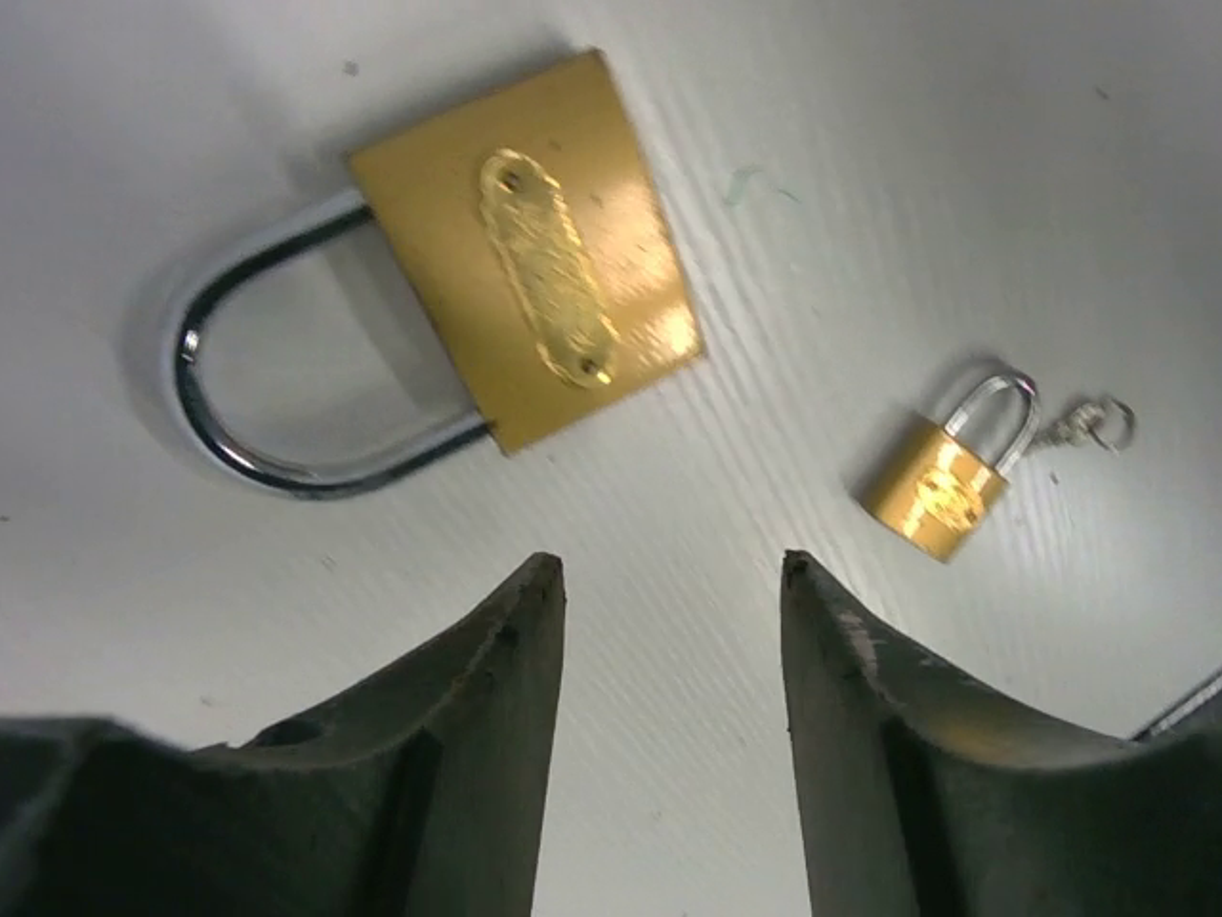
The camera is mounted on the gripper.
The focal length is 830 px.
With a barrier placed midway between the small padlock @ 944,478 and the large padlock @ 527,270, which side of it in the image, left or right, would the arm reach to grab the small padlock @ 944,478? right
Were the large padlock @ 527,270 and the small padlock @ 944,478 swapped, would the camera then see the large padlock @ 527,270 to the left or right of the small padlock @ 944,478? right
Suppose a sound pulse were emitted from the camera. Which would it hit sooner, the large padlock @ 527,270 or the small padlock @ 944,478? the large padlock
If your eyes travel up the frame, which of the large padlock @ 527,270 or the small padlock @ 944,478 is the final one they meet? the large padlock
